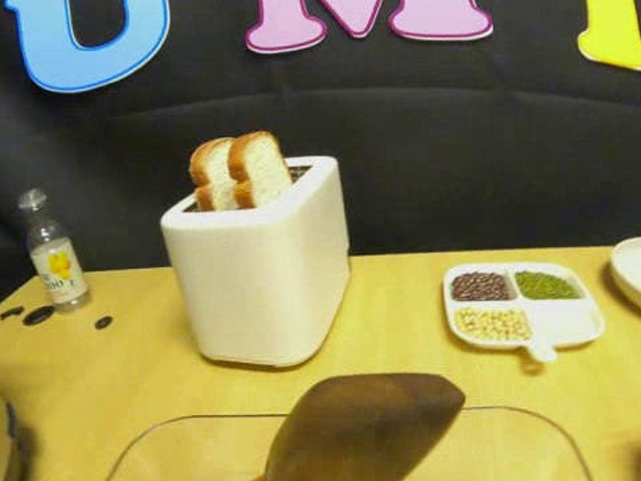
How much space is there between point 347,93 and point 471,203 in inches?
10.54

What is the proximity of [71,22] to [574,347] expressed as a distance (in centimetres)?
83.8

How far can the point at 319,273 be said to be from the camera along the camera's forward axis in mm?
386

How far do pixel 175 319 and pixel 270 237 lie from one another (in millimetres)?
233

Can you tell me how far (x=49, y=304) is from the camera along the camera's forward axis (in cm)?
56.2

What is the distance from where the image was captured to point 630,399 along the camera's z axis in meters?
0.261

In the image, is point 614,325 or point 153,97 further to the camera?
point 153,97

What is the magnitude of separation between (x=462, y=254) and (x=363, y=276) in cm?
14.5

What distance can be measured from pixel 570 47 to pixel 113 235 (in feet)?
2.753

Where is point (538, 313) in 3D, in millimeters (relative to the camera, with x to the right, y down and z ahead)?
(219, 77, 386)

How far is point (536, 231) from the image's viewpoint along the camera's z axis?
0.662 m

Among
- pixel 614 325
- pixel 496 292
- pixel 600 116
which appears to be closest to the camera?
pixel 614 325

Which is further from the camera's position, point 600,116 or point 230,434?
point 600,116

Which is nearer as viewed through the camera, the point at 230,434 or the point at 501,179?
the point at 230,434

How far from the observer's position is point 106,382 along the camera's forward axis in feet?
1.225

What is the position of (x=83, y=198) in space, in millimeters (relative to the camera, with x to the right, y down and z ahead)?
(-397, -92, 649)

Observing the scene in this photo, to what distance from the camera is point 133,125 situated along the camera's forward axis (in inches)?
23.89

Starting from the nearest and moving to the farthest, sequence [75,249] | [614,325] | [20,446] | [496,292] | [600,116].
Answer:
[20,446]
[614,325]
[496,292]
[600,116]
[75,249]

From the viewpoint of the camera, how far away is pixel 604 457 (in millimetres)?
216

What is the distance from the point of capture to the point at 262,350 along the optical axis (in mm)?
367

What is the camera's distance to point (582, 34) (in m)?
0.526

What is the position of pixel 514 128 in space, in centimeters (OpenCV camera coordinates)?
(29.7, -20.3, 59.8)

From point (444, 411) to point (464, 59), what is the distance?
0.628 meters
